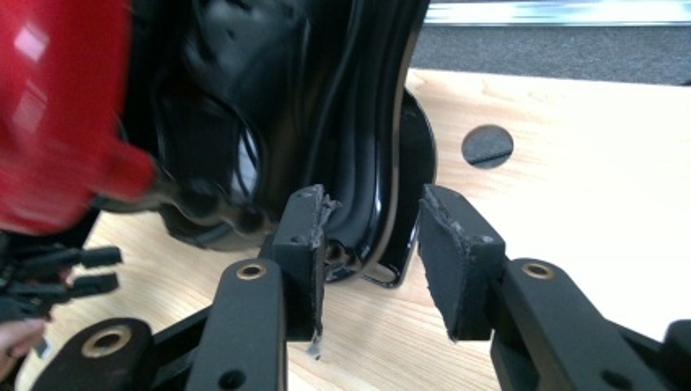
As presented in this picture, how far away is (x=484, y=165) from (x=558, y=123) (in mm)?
78

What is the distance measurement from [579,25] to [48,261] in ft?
4.357

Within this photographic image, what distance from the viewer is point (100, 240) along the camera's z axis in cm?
56.4

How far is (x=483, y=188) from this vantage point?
1.139 ft

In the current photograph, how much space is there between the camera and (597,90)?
0.333 meters

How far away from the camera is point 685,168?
0.940 feet

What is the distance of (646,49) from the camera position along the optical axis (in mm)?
934

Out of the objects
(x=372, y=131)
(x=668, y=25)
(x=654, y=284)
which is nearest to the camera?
(x=372, y=131)

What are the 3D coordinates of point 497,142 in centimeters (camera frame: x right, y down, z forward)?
(15.5, -5.3, 35.7)

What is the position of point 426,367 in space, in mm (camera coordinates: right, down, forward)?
(73, 155, 317)

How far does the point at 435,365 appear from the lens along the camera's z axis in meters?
0.314

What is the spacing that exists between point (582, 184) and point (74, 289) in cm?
54.1

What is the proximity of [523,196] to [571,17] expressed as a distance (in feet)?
3.340

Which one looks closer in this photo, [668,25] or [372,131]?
[372,131]

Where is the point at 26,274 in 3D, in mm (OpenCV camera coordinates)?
(-332, 83, 367)

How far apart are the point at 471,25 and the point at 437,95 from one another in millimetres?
956

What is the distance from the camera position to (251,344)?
53mm

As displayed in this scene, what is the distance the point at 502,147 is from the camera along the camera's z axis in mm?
354

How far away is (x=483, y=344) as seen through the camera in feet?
0.996

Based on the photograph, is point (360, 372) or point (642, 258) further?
point (360, 372)

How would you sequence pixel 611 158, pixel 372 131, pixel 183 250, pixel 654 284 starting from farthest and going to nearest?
pixel 183 250 → pixel 611 158 → pixel 654 284 → pixel 372 131

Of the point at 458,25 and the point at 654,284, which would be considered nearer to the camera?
the point at 654,284

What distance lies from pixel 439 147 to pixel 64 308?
60.5cm
